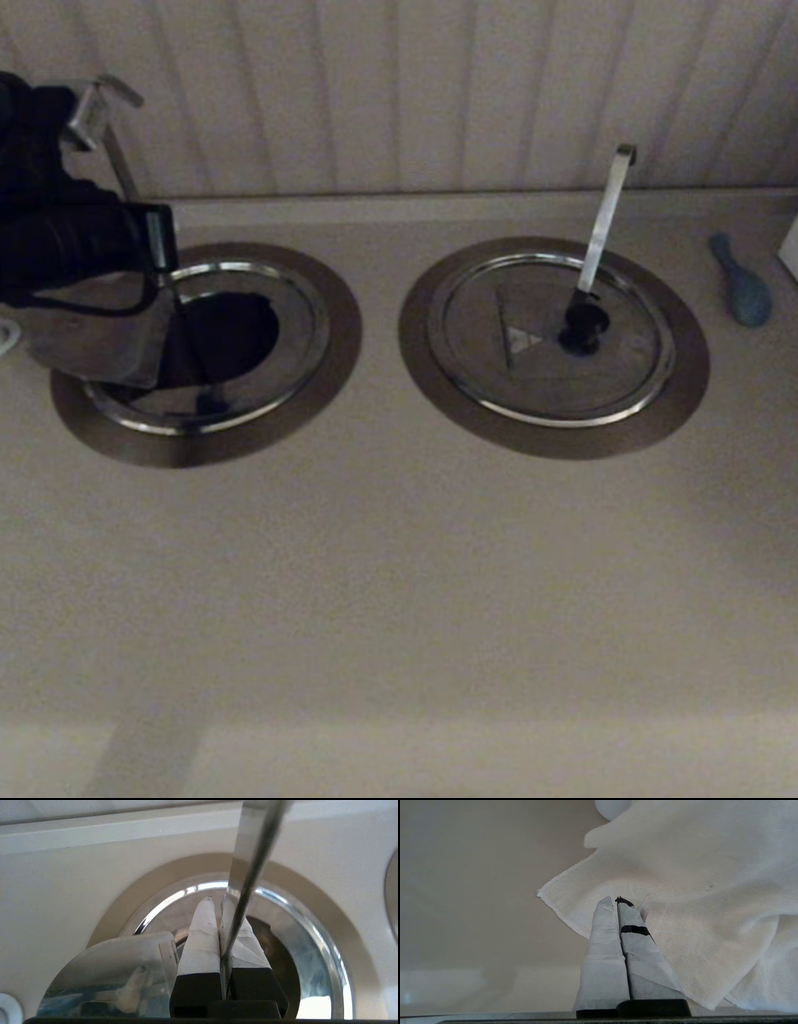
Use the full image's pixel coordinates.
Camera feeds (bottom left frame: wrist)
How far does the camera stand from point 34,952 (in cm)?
21.4

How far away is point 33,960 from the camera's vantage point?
210mm

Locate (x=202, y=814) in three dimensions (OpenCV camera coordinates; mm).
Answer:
(5, -133, 266)

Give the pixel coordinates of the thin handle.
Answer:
(249, 878)

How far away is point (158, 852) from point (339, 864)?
247 mm

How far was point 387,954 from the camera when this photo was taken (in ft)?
0.748

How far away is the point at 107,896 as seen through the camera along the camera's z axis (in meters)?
0.244

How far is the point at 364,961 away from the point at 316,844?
165 mm

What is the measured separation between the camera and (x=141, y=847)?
0.898ft

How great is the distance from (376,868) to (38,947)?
428 mm

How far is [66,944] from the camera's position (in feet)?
0.720

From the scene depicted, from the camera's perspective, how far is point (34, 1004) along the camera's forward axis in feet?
0.639

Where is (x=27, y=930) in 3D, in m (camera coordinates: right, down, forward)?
(-0.191, 0.017, 0.223)

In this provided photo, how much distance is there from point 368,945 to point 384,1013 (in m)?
0.072

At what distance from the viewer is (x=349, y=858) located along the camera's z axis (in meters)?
0.276
